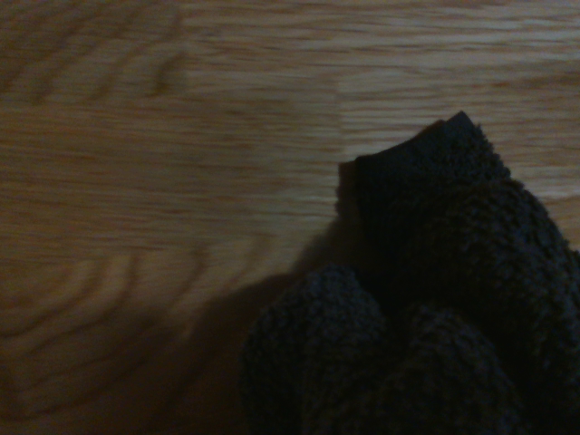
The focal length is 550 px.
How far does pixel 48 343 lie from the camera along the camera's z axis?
0.537 ft

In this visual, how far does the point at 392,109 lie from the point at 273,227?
0.06 metres

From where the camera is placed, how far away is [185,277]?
0.17 meters

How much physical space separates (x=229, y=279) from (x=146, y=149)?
4.9 cm

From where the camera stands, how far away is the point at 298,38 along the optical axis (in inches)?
7.35

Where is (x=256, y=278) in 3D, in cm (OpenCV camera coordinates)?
(-1.1, 2.1, 17.2)

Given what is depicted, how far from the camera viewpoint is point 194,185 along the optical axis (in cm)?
17.6

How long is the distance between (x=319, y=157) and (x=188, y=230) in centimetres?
4.8

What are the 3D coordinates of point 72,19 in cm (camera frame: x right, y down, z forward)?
(-7.1, -6.3, 18.0)

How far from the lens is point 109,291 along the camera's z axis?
168 mm

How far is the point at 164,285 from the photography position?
0.17 m

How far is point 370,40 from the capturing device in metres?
0.19

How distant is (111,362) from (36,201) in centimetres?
5.4

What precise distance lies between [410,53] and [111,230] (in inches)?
4.54

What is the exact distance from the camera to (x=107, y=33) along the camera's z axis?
0.592 ft

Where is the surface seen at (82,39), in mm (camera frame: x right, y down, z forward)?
(-67, -56, 179)

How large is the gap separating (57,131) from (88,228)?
3.2 cm

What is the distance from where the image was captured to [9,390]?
160 millimetres
